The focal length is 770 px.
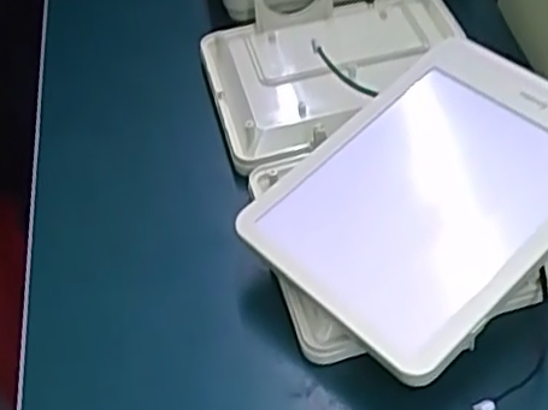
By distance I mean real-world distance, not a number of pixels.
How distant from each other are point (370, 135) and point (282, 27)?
4.18 inches

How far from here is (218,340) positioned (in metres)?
0.317

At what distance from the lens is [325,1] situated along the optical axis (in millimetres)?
396

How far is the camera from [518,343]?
29.7cm

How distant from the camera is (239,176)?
0.357 metres

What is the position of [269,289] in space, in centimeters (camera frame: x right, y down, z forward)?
(-0.2, 3.6, 32.7)

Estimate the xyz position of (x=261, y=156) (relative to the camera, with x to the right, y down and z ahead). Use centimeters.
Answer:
(-0.6, -2.2, 35.4)

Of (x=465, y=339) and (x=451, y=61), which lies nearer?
(x=465, y=339)

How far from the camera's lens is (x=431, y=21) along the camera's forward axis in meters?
0.394

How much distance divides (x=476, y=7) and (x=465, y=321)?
0.231 m

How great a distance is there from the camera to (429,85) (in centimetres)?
32.9

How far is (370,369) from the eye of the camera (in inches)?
11.74

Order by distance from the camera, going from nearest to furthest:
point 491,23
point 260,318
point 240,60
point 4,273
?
point 260,318 → point 240,60 → point 491,23 → point 4,273

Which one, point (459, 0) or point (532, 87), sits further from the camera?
point (459, 0)

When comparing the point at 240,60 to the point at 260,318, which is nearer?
the point at 260,318

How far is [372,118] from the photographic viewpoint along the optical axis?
32.2 cm

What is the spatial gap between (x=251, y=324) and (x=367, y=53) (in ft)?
0.507

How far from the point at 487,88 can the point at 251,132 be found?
0.106 m

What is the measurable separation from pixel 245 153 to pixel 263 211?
0.181 feet

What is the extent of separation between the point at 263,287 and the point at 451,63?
12.7cm

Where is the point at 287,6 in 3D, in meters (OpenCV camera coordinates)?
(0.008, -0.113, 0.436)

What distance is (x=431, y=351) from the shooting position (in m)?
0.254

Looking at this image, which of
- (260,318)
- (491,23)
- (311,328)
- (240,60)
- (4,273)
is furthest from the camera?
(4,273)
